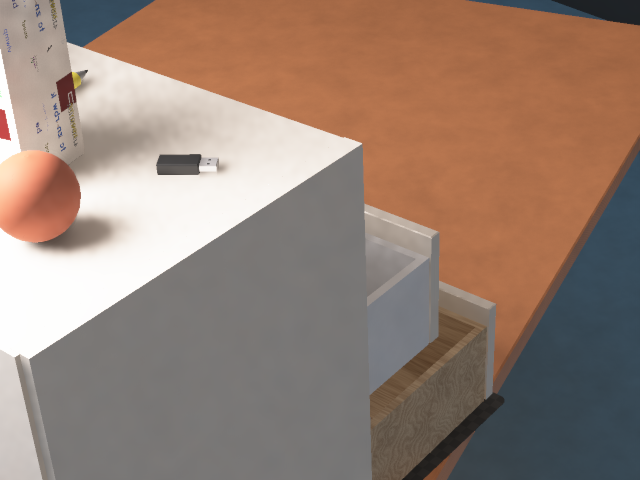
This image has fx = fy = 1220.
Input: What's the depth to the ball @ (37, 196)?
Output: 73.0 centimetres.
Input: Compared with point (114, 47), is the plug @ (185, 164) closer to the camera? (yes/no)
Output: Yes.
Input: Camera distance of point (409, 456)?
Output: 113.1 centimetres.
